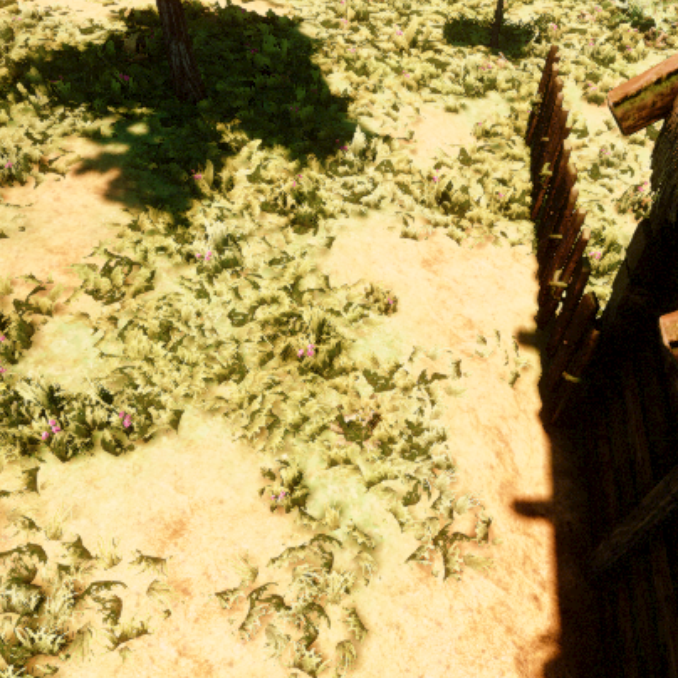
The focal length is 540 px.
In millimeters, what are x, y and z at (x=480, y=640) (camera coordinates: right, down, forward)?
(1143, 2422, 4021)

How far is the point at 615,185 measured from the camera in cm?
777

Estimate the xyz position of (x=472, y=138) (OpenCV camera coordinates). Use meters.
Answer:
(2.14, -3.12, 8.47)

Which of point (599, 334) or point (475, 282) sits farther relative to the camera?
point (475, 282)

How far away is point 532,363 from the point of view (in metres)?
6.06

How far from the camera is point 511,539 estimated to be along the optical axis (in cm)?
468

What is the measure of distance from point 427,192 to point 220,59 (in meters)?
3.82

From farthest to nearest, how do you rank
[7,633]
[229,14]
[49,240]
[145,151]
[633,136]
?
[229,14], [633,136], [145,151], [49,240], [7,633]

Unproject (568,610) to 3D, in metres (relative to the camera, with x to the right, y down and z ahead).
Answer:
(2.04, 2.42, 4.38)

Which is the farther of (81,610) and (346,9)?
(346,9)

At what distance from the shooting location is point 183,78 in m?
7.64

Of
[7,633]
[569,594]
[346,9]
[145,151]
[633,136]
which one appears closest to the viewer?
[7,633]

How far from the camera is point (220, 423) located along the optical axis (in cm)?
509

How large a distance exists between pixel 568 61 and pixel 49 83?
816cm

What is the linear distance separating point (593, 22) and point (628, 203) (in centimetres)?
600

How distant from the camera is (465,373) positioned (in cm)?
568

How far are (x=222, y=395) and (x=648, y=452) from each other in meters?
3.79

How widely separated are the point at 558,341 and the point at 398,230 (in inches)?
103

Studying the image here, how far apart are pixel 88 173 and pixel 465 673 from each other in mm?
6740

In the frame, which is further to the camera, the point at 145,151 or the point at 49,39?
the point at 49,39

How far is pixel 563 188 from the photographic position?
5.93 meters

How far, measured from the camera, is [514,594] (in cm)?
431

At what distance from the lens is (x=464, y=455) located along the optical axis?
5.06 m
